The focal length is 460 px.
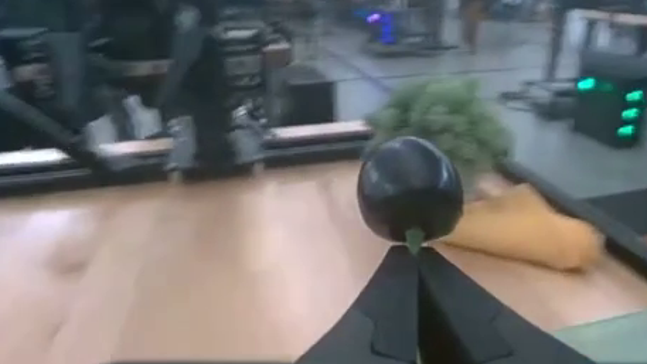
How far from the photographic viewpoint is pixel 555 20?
3.941 m

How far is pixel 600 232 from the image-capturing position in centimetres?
41.9

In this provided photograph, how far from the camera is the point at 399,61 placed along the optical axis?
4.819m

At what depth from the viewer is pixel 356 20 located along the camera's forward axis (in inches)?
189.94

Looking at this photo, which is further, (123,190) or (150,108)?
(123,190)

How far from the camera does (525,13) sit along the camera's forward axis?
437.2 cm

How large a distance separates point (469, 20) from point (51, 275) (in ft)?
16.782

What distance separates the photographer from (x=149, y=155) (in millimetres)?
661

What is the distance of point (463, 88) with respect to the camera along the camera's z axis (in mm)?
447

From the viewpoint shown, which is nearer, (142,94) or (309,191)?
(142,94)

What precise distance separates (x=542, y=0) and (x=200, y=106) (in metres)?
4.484

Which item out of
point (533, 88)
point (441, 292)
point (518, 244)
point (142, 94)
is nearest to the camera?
point (441, 292)

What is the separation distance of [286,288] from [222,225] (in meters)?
0.142

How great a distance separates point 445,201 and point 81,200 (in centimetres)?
57.7

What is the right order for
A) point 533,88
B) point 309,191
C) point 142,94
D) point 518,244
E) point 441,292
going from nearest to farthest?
point 441,292
point 142,94
point 518,244
point 309,191
point 533,88

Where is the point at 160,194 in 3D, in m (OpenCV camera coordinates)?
(-0.202, 0.016, 0.593)

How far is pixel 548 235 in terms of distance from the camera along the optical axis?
1.313ft

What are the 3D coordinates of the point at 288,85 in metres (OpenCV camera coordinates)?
(-0.188, -0.530, 2.576)

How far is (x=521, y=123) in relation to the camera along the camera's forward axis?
3.639 meters

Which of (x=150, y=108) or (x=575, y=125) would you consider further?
(x=575, y=125)

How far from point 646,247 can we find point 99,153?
0.637 meters

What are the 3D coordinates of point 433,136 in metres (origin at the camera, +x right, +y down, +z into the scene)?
(0.106, -0.043, 0.431)
